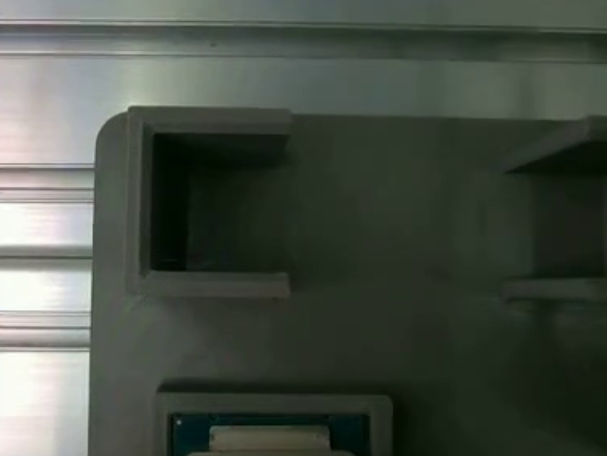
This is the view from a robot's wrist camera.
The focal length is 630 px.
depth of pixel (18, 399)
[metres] 0.160m.
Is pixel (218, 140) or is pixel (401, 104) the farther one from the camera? Pixel (401, 104).
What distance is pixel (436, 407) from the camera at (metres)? 0.167m.
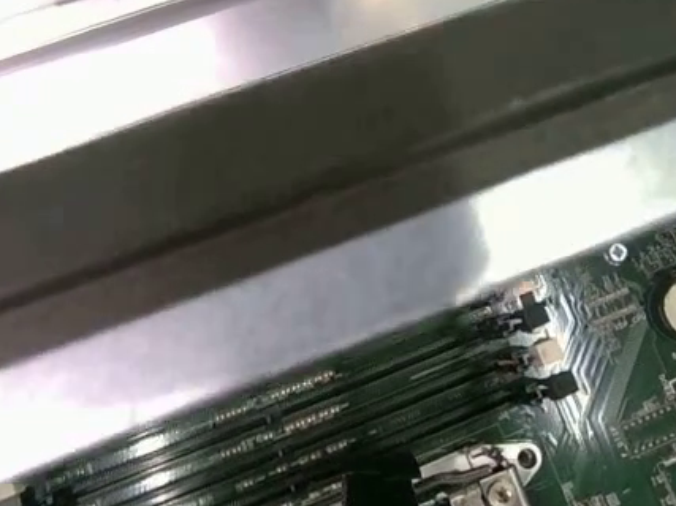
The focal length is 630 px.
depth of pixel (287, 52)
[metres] 0.228m.
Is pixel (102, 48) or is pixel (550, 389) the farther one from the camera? Pixel (102, 48).
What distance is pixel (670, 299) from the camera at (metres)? 0.194m.
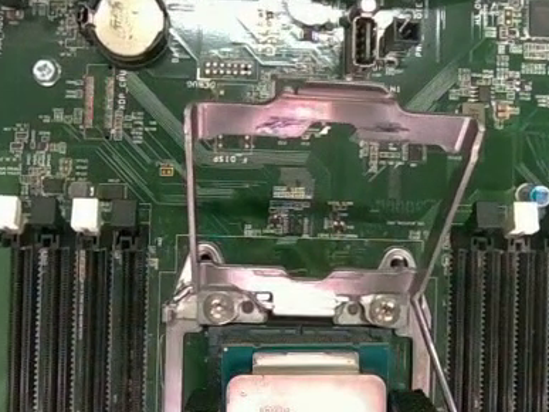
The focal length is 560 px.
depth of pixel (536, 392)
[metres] 0.163m.
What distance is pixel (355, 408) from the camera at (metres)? 0.146m.
